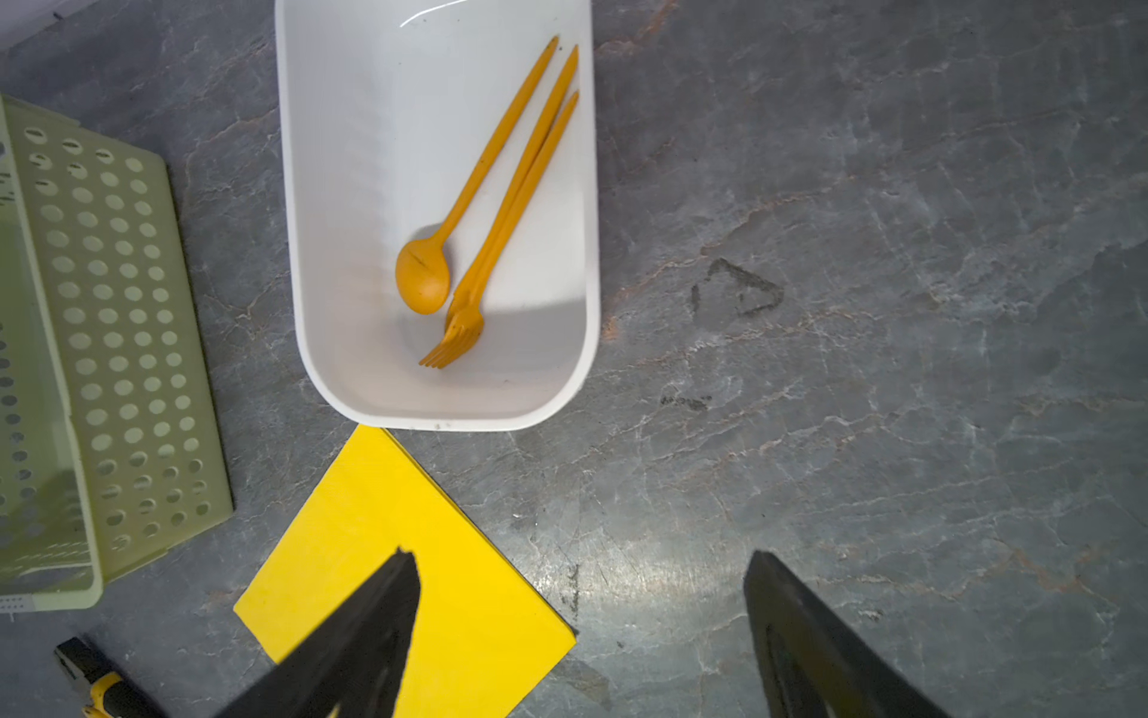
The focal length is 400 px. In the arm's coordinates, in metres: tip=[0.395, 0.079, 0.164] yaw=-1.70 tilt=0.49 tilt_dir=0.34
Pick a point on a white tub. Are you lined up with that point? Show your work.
White tub: pixel (435, 422)
Going straight down, the gripper lands at: (635, 426)
Gap right in the image: about -0.092 m
Gap up in the image: about 0.012 m
Image right, in the arm's axes = (cos(yaw), sin(yaw)) = (cos(-1.70), sin(-1.70)) = (-0.129, -0.992)
Image up, in the arm's axes = (-sin(yaw), cos(yaw)) = (0.992, -0.129)
Move = gap right * image right + gap up * image up = -0.092 * (-0.129, -0.992) + 0.012 * (0.992, -0.129) = (0.024, 0.090) m
New position = tip + move = (0.395, 0.079) + (0.024, 0.090) = (0.419, 0.169) m
Distance to move = sqrt(0.024^2 + 0.090^2) = 0.093 m
Lined up (within 0.02 m)? 0.093 >= 0.02, so no
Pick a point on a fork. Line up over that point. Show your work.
Fork: pixel (459, 335)
Going straight down, the gripper lands at: (635, 426)
Gap right in the image: about -0.105 m
Gap up in the image: about 0.051 m
Image right, in the arm's axes = (cos(yaw), sin(yaw)) = (cos(-1.70), sin(-1.70)) = (-0.129, -0.992)
Image up, in the arm's axes = (-sin(yaw), cos(yaw)) = (0.992, -0.129)
Move = gap right * image right + gap up * image up = -0.105 * (-0.129, -0.992) + 0.051 * (0.992, -0.129) = (0.064, 0.098) m
New position = tip + move = (0.395, 0.079) + (0.064, 0.098) = (0.459, 0.177) m
Distance to move = sqrt(0.064^2 + 0.098^2) = 0.117 m
Lined up to begin with (within 0.02 m)? 0.117 >= 0.02, so no
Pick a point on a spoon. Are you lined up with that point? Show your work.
Spoon: pixel (423, 277)
Going straight down, the gripper lands at: (635, 426)
Gap right in the image: about -0.129 m
Gap up in the image: about 0.085 m
Image right, in the arm's axes = (cos(yaw), sin(yaw)) = (cos(-1.70), sin(-1.70)) = (-0.129, -0.992)
Image up, in the arm's axes = (-sin(yaw), cos(yaw)) = (0.992, -0.129)
Move = gap right * image right + gap up * image up = -0.129 * (-0.129, -0.992) + 0.085 * (0.992, -0.129) = (0.101, 0.117) m
New position = tip + move = (0.395, 0.079) + (0.101, 0.117) = (0.496, 0.196) m
Distance to move = sqrt(0.101^2 + 0.117^2) = 0.155 m
Lined up (within 0.02 m)? 0.155 >= 0.02, so no
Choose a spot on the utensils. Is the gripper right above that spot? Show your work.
Utensils: pixel (510, 205)
Going straight down, the gripper lands at: (635, 426)
Gap right in the image: about -0.075 m
Gap up in the image: about 0.125 m
Image right, in the arm's axes = (cos(yaw), sin(yaw)) = (cos(-1.70), sin(-1.70)) = (-0.129, -0.992)
Image up, in the arm's axes = (-sin(yaw), cos(yaw)) = (0.992, -0.129)
Move = gap right * image right + gap up * image up = -0.075 * (-0.129, -0.992) + 0.125 * (0.992, -0.129) = (0.134, 0.058) m
New position = tip + move = (0.395, 0.079) + (0.134, 0.058) = (0.529, 0.137) m
Distance to move = sqrt(0.134^2 + 0.058^2) = 0.146 m
Lined up (within 0.02 m)? 0.146 >= 0.02, so no
